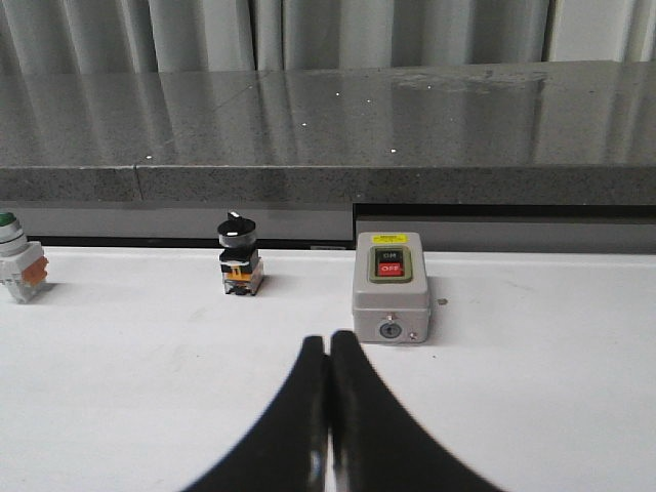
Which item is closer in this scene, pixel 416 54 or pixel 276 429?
pixel 276 429

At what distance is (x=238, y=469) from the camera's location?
0.065 metres

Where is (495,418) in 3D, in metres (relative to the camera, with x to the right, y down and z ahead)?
(0.109, 0.118, 0.326)

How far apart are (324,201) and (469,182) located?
14.2cm

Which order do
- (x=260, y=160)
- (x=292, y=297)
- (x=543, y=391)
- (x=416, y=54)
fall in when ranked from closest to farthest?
(x=543, y=391)
(x=292, y=297)
(x=260, y=160)
(x=416, y=54)

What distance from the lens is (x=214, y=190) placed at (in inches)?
20.31

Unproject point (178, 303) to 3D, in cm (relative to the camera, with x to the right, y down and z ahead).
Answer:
(-13.3, 6.4, 46.1)

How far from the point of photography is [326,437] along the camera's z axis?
0.076 meters

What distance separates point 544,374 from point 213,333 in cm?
25.5

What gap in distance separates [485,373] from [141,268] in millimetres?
349

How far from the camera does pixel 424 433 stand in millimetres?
75

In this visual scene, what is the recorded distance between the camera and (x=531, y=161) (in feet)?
1.565

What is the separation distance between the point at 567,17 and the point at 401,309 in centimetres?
86.8

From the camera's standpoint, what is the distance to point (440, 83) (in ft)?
2.818

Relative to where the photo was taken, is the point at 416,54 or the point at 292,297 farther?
the point at 416,54

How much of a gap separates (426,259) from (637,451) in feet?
0.815

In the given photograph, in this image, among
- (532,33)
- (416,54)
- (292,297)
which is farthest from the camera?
(416,54)

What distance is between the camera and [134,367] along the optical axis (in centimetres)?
38.5

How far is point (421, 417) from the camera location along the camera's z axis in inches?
13.00

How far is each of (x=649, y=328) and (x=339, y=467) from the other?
0.401m

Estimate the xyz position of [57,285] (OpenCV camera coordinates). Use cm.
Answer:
(-26.1, 5.0, 49.8)

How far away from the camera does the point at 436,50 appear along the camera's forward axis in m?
1.089

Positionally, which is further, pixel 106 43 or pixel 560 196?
pixel 106 43
